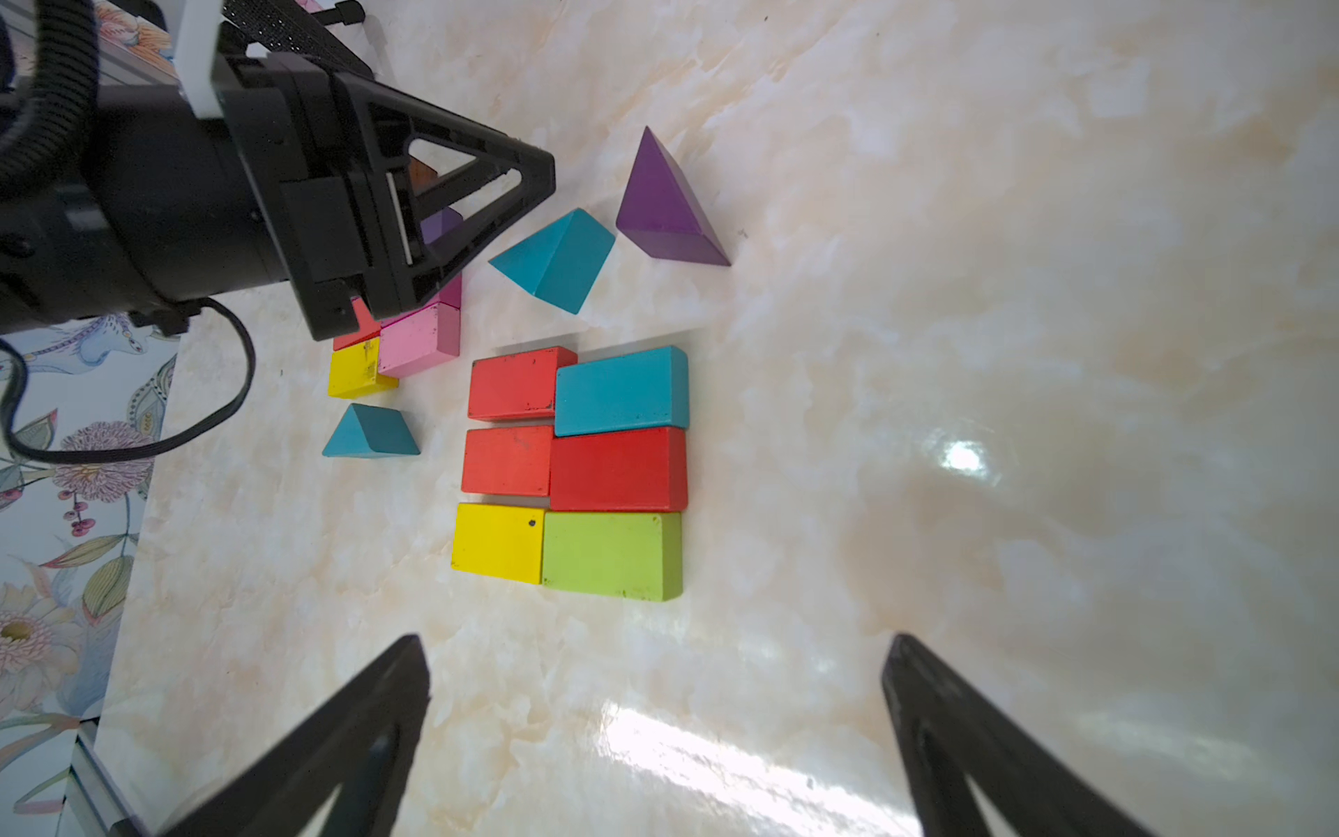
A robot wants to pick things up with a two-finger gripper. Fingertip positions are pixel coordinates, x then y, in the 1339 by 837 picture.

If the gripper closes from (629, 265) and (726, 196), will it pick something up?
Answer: Yes

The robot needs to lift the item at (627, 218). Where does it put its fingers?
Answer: [[628, 266], [722, 187]]

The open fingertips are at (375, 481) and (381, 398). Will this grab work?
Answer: Yes

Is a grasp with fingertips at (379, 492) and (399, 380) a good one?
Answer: Yes

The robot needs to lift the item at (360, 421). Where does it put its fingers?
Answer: [[380, 477], [389, 393]]

